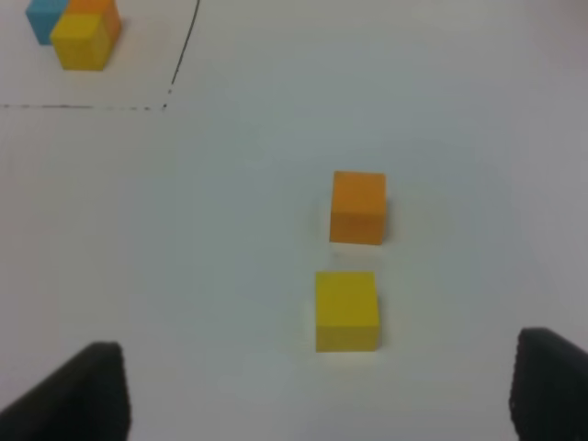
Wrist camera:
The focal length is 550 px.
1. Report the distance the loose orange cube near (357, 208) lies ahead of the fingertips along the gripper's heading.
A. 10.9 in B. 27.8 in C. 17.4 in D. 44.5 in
A
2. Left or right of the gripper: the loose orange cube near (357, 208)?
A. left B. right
B
